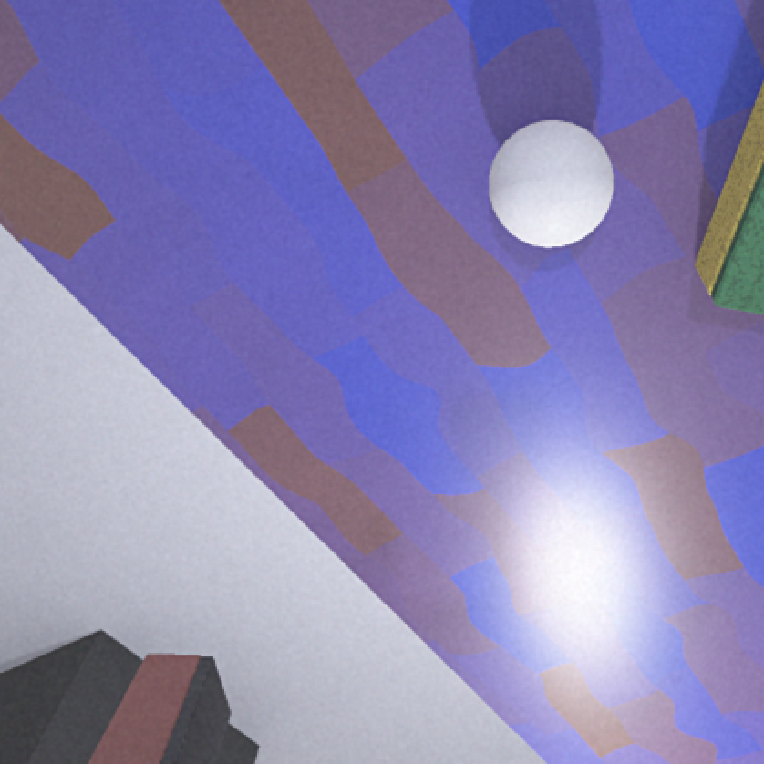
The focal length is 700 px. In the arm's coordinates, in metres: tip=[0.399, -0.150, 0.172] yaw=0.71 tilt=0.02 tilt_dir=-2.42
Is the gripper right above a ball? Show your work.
Ball: at (551, 183)
Spot straight below the gripper: (517, 245)
Offset right in the picture: about 0.009 m
Offset up in the picture: about 0.041 m
Picture right, in the arm's axes = (cos(yaw), sin(yaw)) = (cos(0.71), sin(0.71)) = (0.758, 0.652)
Picture up, in the arm's axes = (-sin(yaw), cos(yaw)) = (-0.652, 0.758)
Move = offset right * picture right + offset up * picture up = 0.009 * (0.758, 0.652) + 0.041 * (-0.652, 0.758) = (-0.020, 0.037) m
Goal = tip + move = (0.399, -0.150) + (-0.020, 0.037) = (0.379, -0.113) m
Distance to move = sqrt((-0.020)^2 + 0.037^2) = 0.042 m
Lined up (within 0.02 m)? 0.042 >= 0.02, so no
